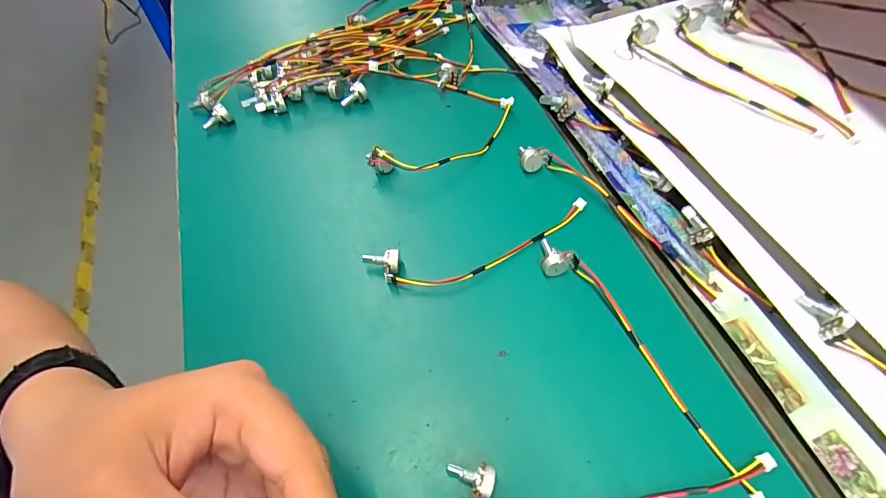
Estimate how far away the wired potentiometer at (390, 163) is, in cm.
34.2
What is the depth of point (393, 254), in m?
0.28
